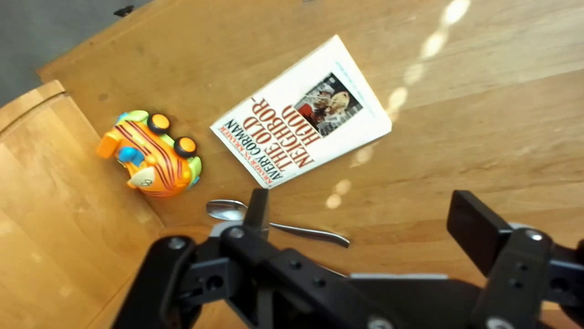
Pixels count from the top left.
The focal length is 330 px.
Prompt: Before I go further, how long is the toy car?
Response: 11.9 cm

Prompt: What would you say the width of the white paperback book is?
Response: 10.8 cm

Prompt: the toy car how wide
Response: 8.0 cm

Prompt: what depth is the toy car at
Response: 41.2 cm

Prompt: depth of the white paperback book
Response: 34.9 cm

